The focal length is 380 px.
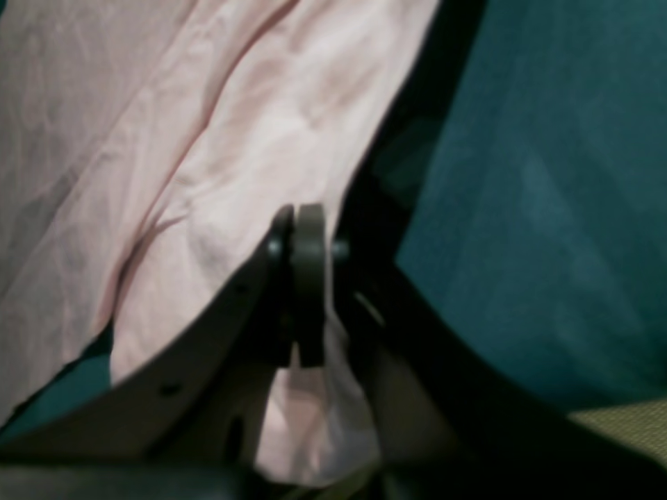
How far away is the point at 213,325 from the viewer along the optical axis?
0.07m

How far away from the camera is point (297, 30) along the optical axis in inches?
6.04

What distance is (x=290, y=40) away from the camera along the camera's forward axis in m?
0.15

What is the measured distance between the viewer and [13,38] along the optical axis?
39.3 cm

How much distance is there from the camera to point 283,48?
0.16 metres

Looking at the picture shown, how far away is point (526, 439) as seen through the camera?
4.9 centimetres

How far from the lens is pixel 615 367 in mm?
98

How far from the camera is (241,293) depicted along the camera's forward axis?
8.0 centimetres

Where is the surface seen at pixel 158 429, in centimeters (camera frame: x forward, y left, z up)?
(4.8, 2.2, -2.3)

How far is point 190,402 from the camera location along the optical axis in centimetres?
5.3
